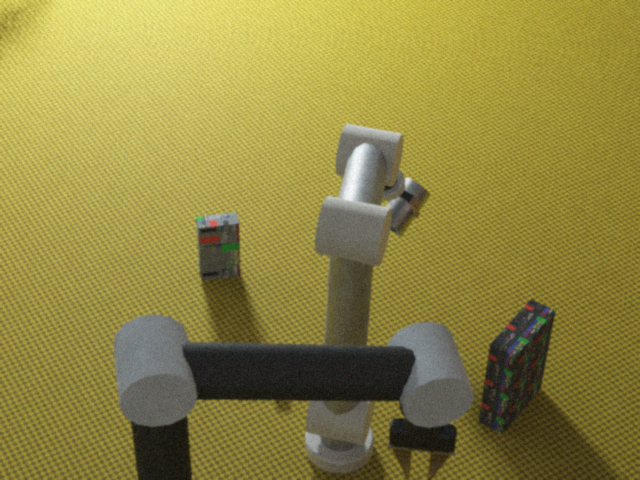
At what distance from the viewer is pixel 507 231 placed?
3.16 m

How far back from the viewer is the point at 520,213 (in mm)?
3206

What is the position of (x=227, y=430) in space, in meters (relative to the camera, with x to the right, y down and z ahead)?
(-0.187, 0.385, 2.680)

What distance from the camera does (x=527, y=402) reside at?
2.74 meters

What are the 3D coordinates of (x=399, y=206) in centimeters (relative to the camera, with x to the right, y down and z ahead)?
(17.0, -7.2, 284.1)

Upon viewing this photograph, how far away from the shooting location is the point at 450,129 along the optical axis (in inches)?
136.03

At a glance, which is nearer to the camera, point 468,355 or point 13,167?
point 468,355

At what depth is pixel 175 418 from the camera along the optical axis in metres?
1.84

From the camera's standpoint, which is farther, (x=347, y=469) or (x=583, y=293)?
(x=583, y=293)

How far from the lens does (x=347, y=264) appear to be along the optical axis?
2.32 metres

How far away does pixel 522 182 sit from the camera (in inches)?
129.76

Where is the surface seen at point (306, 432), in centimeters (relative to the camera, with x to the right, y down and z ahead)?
(-2.7, 38.3, 263.8)

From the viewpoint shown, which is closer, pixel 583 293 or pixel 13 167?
pixel 583 293

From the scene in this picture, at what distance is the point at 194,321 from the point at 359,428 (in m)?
0.55

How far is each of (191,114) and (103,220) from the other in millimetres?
466

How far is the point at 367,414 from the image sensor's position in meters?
2.54

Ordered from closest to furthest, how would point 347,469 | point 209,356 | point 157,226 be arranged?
point 209,356 → point 347,469 → point 157,226

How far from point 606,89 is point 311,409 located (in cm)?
151.5

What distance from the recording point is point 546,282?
9.925ft

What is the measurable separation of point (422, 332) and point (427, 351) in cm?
3.9

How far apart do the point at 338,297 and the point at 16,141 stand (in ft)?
4.41

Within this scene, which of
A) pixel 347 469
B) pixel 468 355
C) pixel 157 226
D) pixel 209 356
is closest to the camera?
pixel 209 356

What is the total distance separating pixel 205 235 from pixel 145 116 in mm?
666
